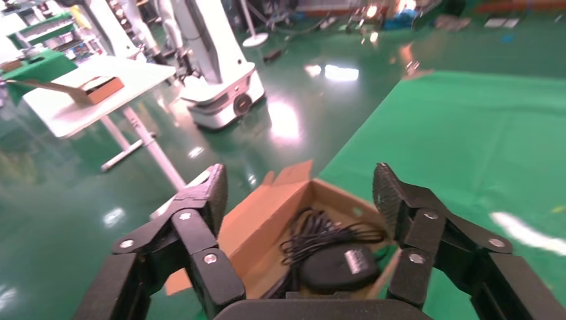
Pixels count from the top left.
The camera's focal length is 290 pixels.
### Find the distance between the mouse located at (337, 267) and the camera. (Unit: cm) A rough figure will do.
It's 39 centimetres away.

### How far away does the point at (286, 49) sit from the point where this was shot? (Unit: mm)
The depth is 3272 millimetres.

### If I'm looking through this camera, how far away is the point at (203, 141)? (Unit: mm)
Roughly 2289 millimetres.

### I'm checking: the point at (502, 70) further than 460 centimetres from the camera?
no

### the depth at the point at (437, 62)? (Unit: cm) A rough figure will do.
Estimated at 227 centimetres.

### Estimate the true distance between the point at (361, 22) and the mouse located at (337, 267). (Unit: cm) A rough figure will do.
Just about 345 centimetres.

